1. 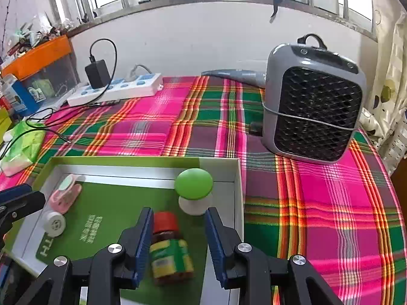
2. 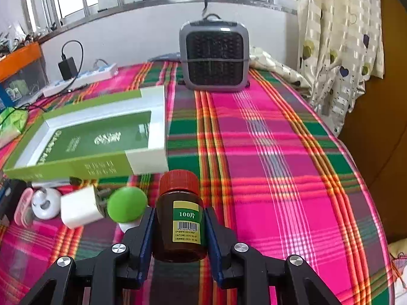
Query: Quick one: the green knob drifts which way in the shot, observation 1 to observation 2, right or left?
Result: left
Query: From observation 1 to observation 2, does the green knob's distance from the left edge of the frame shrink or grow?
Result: shrink
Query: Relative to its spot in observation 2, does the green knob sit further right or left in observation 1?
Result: right
